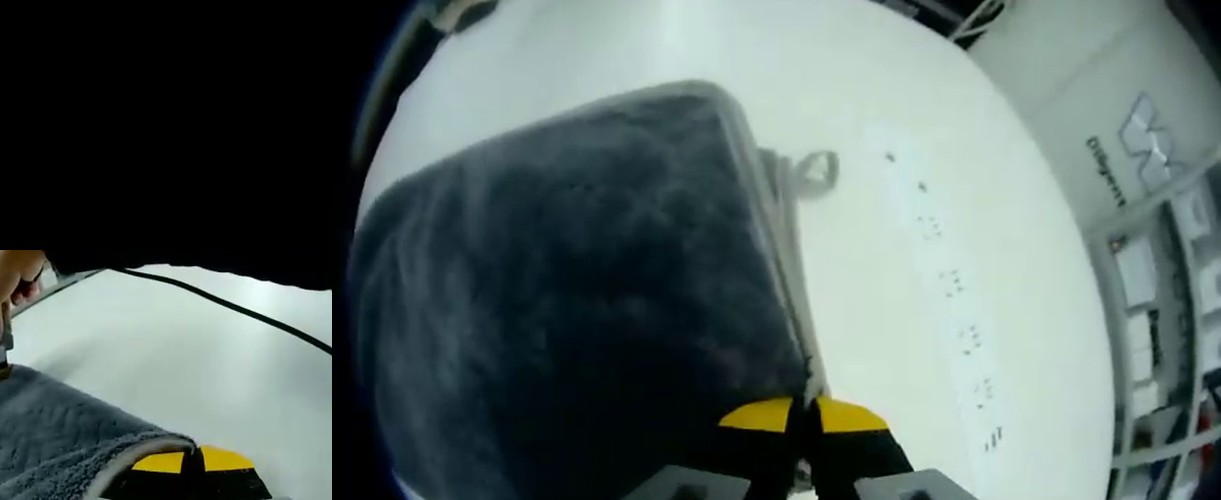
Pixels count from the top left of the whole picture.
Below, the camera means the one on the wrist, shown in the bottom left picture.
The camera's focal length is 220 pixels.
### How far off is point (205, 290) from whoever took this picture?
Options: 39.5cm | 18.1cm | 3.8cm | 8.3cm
39.5cm

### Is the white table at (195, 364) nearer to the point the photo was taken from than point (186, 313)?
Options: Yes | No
Yes

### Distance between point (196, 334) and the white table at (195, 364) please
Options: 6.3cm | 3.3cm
6.3cm

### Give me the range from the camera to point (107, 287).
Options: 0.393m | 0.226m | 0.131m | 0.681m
0.681m

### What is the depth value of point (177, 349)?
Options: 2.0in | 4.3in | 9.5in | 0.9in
9.5in

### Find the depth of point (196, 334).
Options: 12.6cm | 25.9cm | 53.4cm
25.9cm

